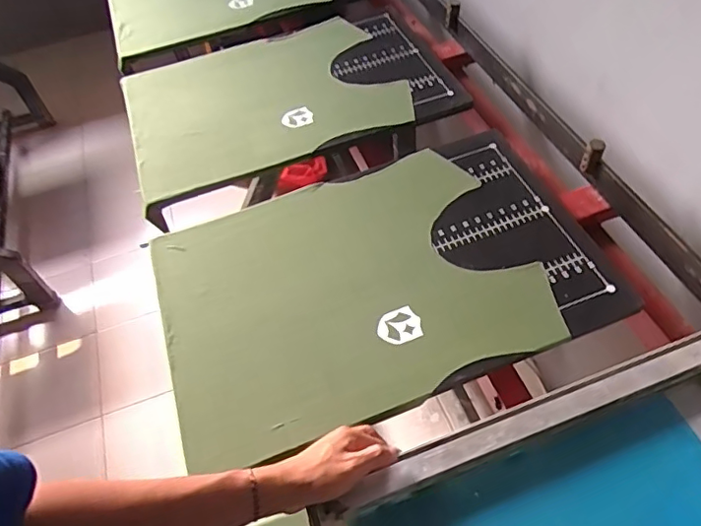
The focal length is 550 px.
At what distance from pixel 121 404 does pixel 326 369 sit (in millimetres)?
1337

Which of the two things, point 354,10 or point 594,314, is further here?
point 354,10

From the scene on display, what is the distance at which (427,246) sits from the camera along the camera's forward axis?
807 millimetres

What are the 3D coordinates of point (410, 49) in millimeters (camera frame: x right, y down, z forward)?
(126, -449, 1153)

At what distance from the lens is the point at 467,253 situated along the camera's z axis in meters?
0.803

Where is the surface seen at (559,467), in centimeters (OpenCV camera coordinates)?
(22.5, 22.0, 58.2)

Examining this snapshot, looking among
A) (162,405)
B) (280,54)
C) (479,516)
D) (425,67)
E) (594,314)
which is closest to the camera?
(479,516)

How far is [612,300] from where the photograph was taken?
0.715 m

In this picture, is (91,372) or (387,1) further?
(91,372)

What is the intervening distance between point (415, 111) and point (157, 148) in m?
0.499

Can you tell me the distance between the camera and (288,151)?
3.210 feet

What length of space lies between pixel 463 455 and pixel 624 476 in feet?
0.559

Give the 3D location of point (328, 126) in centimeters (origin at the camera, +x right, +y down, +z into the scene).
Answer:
(-4.0, -25.3, 102.2)

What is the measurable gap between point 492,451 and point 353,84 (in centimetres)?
79.0

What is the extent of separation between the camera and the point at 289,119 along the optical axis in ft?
3.417

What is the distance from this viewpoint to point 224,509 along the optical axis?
508mm

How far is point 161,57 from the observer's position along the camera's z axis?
131.1 centimetres

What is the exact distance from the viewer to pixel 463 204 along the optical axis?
2.806ft

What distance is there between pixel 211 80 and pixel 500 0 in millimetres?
652

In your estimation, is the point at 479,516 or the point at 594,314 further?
the point at 594,314

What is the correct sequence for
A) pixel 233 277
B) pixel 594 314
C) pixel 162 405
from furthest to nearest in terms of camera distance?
pixel 162 405 > pixel 233 277 > pixel 594 314

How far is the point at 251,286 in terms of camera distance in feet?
2.585

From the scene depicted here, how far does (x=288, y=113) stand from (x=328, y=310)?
464mm
